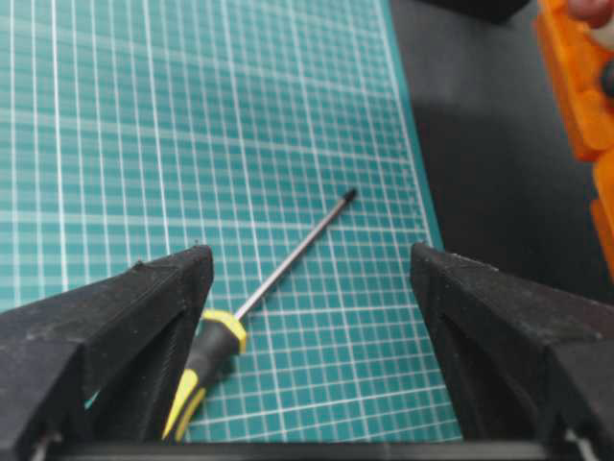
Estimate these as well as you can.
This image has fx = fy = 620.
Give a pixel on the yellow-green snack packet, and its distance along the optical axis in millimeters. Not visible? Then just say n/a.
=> n/a
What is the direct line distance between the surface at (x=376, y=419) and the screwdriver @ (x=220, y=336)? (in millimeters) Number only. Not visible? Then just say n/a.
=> 107
